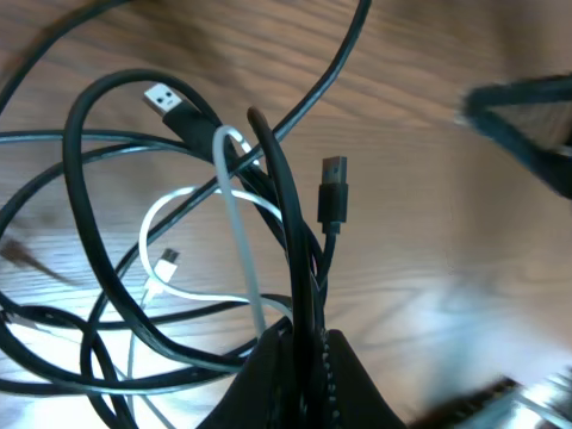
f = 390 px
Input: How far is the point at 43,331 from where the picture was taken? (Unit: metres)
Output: 0.246 m from the camera.
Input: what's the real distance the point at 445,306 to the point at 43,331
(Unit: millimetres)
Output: 418 mm
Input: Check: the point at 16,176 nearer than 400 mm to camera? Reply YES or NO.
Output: YES
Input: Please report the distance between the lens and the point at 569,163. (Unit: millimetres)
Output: I'd estimate 198 mm.
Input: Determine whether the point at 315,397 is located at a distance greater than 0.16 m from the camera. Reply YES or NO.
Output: NO
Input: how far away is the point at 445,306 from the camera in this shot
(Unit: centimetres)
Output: The point at 445,306 sits about 47.2 cm away.
